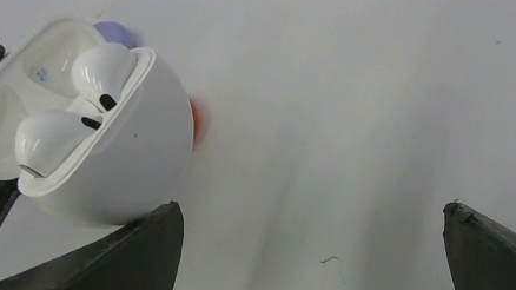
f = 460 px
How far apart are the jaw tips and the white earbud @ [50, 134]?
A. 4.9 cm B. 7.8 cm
B
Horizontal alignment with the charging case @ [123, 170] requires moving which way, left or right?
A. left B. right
A
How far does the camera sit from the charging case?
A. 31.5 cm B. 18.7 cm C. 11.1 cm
C
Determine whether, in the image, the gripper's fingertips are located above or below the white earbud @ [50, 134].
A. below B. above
A
